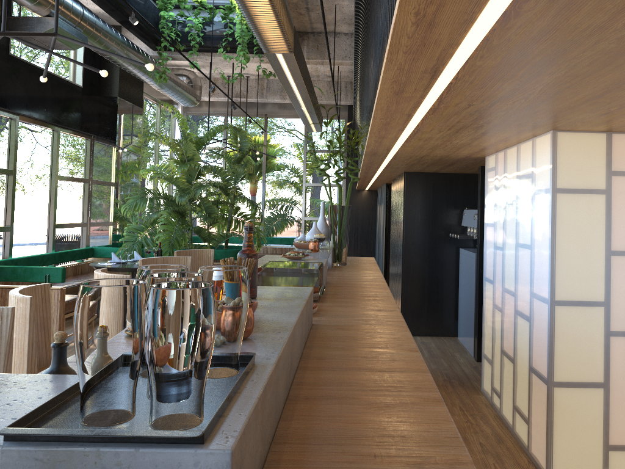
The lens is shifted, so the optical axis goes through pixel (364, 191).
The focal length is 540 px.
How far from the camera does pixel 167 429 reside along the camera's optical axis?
778mm

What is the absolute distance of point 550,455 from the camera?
10.2 feet

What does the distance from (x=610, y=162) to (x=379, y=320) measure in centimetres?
176

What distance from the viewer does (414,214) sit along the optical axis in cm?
673

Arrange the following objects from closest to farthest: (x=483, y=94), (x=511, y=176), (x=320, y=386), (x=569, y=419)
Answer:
(x=320, y=386), (x=483, y=94), (x=569, y=419), (x=511, y=176)

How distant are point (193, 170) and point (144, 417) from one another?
8.69 metres

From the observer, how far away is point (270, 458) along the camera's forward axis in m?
1.03

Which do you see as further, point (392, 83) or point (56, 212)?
point (56, 212)

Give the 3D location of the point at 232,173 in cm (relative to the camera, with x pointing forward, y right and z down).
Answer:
(946, -229, -31)

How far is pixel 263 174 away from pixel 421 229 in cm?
704

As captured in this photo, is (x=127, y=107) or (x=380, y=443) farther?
(x=127, y=107)

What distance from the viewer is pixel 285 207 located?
42.7 ft

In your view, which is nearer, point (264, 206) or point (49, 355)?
point (49, 355)

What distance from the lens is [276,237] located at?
42.6 feet

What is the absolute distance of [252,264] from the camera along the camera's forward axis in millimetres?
1817

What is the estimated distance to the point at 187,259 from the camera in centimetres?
444

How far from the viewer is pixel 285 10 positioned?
7.84ft

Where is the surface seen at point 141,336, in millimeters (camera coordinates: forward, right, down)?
(820, -337, 220)

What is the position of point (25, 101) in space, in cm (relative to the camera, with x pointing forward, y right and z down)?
(679, -425, -113)

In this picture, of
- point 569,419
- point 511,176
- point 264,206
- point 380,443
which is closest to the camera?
point 380,443

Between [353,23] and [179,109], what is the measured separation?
6.06 metres

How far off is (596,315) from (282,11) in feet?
7.88

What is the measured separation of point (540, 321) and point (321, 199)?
1001cm
